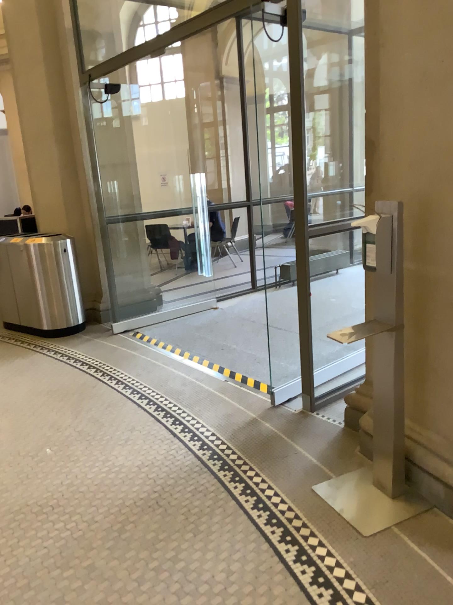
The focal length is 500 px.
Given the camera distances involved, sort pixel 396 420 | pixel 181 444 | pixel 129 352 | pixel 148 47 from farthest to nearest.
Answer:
pixel 129 352 > pixel 148 47 > pixel 181 444 > pixel 396 420

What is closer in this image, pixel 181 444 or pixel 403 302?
pixel 403 302

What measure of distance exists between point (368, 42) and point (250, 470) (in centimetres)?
213

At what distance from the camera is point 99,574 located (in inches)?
78.2

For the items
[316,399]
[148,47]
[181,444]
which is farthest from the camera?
[148,47]

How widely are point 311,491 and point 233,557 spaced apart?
55 centimetres

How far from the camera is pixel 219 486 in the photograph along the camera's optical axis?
249cm

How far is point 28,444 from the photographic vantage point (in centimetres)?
304

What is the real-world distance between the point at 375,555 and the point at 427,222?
1368mm

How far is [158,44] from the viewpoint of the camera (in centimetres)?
370

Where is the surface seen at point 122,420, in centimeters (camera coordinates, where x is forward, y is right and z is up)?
(325, -68, -78)

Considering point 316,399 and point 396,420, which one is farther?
point 316,399

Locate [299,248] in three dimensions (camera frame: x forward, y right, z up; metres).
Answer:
(2.94, 0.42, 0.31)

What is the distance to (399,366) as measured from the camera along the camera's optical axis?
2.16 meters

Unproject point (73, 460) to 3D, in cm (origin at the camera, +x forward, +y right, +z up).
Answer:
(282, -87, -90)

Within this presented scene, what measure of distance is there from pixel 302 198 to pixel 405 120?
0.83 m

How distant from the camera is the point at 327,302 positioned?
196 inches

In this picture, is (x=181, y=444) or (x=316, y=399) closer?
(x=181, y=444)

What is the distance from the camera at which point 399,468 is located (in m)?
2.30

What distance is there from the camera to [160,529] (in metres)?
2.22

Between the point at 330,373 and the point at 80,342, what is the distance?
2543 millimetres

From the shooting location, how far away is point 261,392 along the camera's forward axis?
139 inches

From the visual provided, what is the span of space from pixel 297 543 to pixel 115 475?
106 cm
